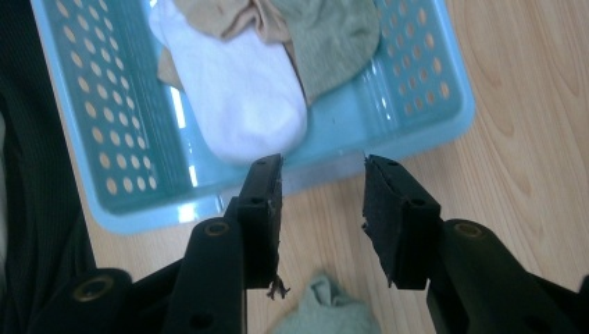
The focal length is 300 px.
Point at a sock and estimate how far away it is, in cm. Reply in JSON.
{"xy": [236, 73], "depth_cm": 21.6}
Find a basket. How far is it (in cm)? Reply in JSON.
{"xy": [154, 180], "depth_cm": 21.9}
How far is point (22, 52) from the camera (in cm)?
24.9
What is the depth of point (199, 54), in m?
0.215
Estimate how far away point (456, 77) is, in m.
0.164
